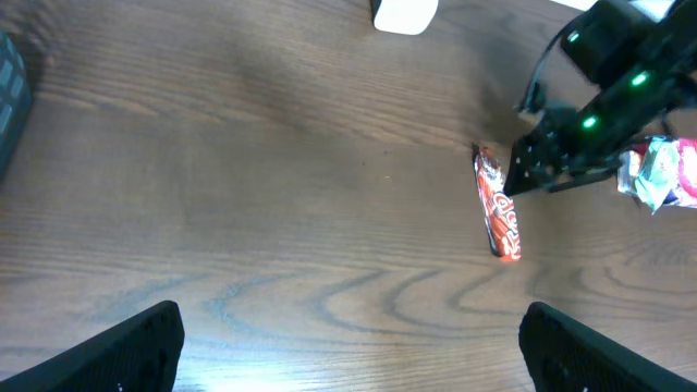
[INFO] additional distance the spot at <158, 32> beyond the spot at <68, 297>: 8.9 centimetres
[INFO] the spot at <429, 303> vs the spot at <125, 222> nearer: the spot at <125, 222>
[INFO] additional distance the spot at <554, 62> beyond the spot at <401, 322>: 21.3 centimetres
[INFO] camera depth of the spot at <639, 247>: 62.8 centimetres
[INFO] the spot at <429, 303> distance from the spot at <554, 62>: 52.5 centimetres
